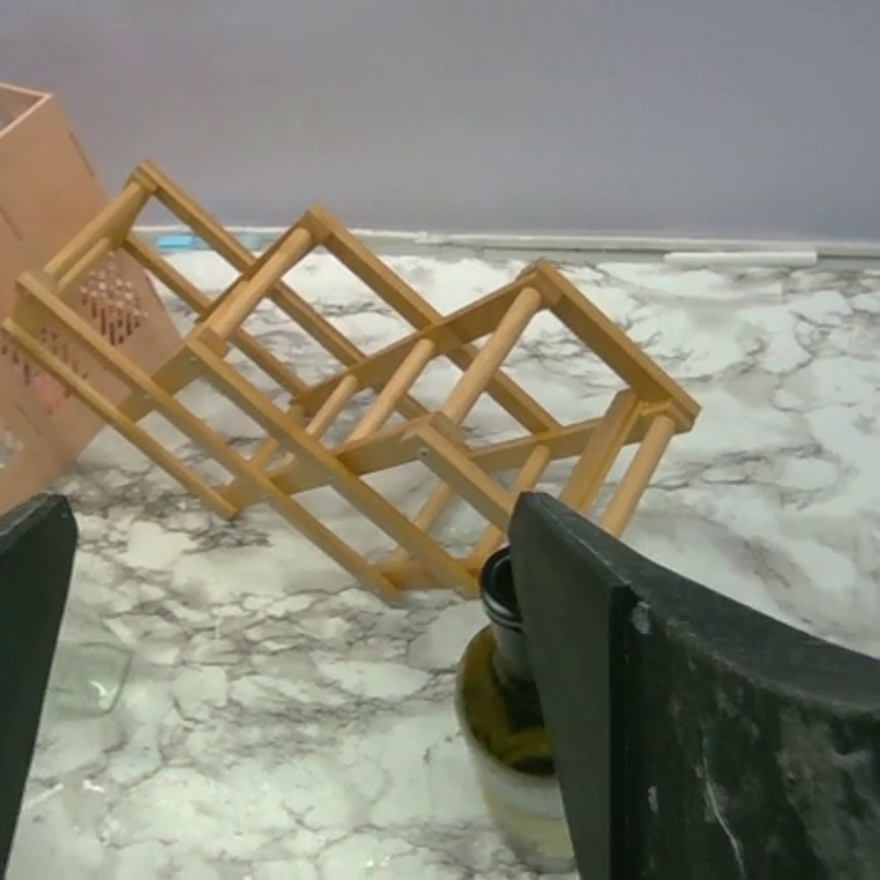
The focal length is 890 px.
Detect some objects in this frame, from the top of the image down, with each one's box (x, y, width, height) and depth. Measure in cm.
1. wooden rack: [2, 163, 697, 436]; 41.3 cm
2. clear glass bottle: [454, 548, 120, 326]; 36.4 cm

